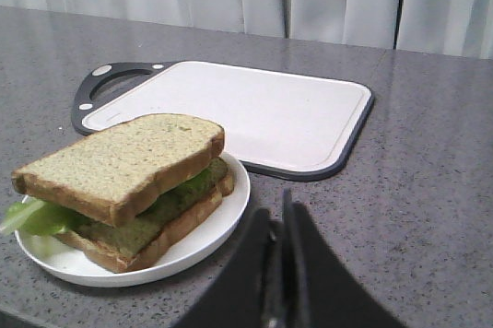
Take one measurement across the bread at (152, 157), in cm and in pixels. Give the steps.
Actual size ≈ 13.8 cm
Edges: (56, 203), (220, 126)
Size in the image = √((220 − 56)² + (203 − 126)²) = 181 px
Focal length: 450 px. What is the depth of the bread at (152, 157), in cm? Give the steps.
Depth = focal length × actual size / size in the image = 450 × 13.8 / 181 = 34.3 cm
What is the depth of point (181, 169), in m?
0.331
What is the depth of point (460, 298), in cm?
30.6
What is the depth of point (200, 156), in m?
0.346
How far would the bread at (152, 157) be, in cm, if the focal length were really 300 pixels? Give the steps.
Depth = focal length × actual size / size in the image = 300 × 13.8 / 181 = 22.9 cm
